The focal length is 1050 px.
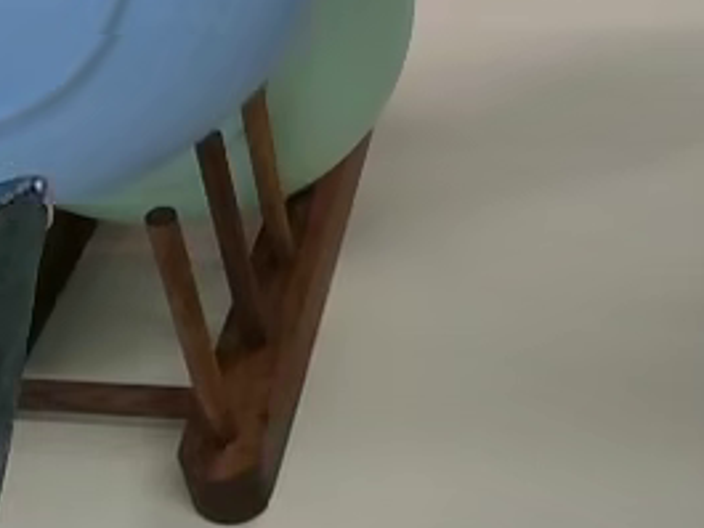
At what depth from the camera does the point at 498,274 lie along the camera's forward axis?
346 mm

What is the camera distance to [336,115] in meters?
0.317

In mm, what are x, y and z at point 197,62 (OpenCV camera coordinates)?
(-30, -39, 198)

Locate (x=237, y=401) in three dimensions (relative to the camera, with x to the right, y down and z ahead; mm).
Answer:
(-32, 37, 293)

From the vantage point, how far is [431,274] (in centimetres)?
34.9

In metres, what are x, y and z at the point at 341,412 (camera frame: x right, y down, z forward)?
(-0.003, 0.042, 0.308)

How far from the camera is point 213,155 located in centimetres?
26.6

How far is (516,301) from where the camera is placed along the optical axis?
0.335 meters

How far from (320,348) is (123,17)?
0.160 meters

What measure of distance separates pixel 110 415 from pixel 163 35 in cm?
15.0

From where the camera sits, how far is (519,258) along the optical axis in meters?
0.350

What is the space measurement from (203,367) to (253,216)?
0.297ft

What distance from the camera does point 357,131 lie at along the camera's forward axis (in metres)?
0.325

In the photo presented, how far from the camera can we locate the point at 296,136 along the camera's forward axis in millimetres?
318

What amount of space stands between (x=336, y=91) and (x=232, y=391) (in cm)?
9.2

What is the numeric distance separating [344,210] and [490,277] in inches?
2.28

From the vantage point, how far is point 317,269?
13.37 inches
